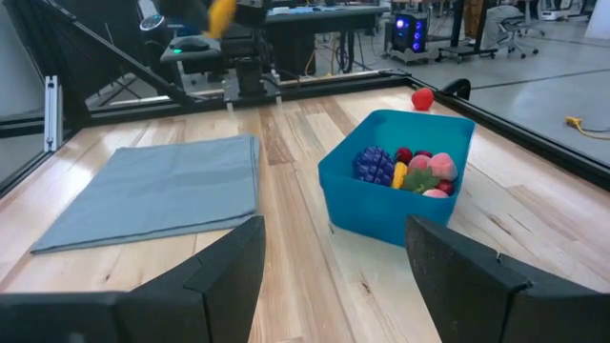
Give the horizontal offset in the image from the fingertips to the pink ball at column 441, row 163. Right: 5.4 inches.
What distance is the grey cloth at column 174, row 190 from the robot's fingertips? 13.4 inches.
Estimate the camera's range to the pink ball at column 441, row 163. 13.3 inches.
